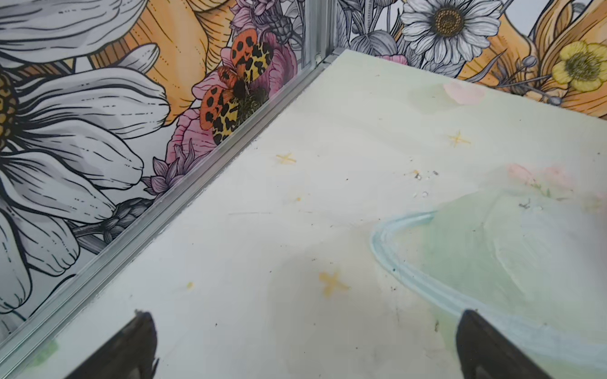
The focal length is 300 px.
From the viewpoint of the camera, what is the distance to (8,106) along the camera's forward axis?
209mm

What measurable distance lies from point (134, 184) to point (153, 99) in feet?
0.281

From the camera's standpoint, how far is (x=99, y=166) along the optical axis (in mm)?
284

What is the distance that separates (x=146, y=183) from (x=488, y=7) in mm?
462

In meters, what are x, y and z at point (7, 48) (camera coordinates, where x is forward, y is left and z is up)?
(0.195, 0.193, 0.087)

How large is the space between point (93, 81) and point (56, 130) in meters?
0.045

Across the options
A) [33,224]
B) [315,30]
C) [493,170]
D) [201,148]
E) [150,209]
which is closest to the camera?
[33,224]

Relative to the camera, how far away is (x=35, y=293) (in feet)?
0.925

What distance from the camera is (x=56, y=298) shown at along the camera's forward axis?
0.973 feet

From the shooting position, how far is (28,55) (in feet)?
0.675

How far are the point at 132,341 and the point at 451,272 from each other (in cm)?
23.1

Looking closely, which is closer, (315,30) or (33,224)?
(33,224)

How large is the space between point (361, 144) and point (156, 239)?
0.223 metres

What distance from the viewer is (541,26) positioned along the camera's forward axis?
35.5 cm

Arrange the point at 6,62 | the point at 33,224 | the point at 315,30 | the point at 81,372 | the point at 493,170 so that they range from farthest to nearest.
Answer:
the point at 315,30, the point at 493,170, the point at 33,224, the point at 6,62, the point at 81,372

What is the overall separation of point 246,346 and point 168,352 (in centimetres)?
5.3

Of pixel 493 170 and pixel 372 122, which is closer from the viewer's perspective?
pixel 493 170

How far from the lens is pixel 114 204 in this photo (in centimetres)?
31.3

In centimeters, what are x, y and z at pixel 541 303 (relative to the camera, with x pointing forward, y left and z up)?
(23.4, -17.7, -7.8)

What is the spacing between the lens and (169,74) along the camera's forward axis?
0.304 meters

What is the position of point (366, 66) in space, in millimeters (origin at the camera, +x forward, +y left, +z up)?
(446, -95, 176)

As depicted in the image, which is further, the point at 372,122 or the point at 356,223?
the point at 372,122

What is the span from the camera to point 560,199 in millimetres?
291
